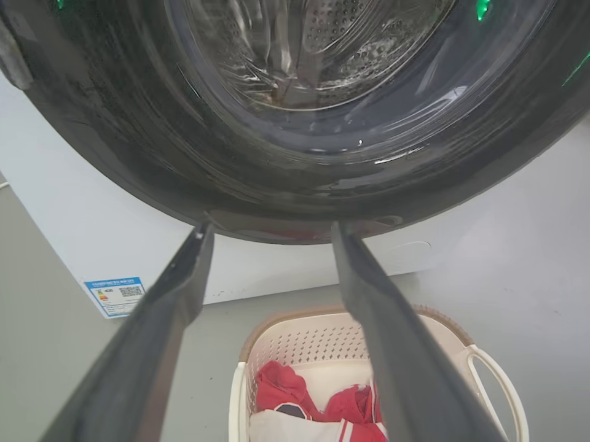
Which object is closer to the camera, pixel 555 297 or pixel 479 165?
pixel 479 165

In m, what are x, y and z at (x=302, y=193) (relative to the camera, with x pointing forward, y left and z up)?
(0.326, -0.008, 0.030)

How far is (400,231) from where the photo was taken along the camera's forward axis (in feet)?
1.591

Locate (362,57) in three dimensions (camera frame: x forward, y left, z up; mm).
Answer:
(302, -68, 166)

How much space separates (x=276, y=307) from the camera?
22.07 inches

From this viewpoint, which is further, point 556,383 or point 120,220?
point 556,383

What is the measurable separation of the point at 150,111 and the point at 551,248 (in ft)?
3.108

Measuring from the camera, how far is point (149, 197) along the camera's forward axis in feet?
0.863

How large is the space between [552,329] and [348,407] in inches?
19.19

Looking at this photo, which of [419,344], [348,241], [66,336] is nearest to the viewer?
[419,344]

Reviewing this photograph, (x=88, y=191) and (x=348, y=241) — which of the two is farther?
(x=88, y=191)

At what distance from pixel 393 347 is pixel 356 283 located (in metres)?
0.020

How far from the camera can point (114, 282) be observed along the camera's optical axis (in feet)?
1.335

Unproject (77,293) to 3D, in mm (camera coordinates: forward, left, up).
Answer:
(538, 402, -134)

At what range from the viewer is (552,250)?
766mm

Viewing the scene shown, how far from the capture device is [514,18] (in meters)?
0.258

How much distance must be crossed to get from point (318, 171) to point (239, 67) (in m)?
0.128

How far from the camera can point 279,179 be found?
0.311 meters

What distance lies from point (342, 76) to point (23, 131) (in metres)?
0.291

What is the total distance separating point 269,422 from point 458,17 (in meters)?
0.503

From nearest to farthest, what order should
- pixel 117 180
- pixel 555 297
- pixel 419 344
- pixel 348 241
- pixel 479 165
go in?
pixel 419 344
pixel 348 241
pixel 117 180
pixel 479 165
pixel 555 297

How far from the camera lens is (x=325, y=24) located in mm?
271

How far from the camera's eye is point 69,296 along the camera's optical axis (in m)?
0.533
